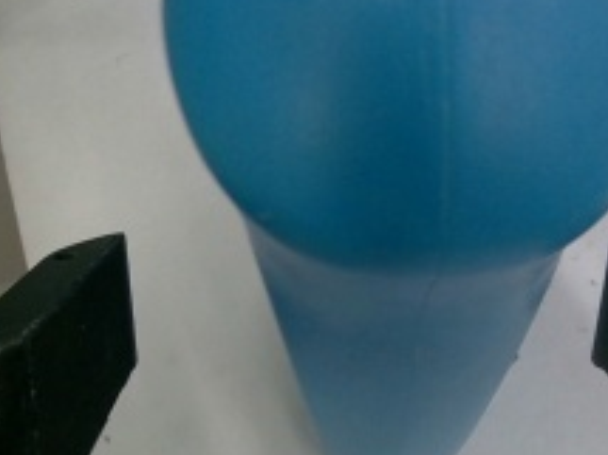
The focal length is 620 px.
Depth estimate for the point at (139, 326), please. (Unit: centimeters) 21.6 cm
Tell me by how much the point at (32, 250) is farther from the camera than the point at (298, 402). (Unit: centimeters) 3.8 cm
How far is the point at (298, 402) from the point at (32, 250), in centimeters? 12.0 cm
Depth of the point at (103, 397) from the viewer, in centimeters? 8.8 cm
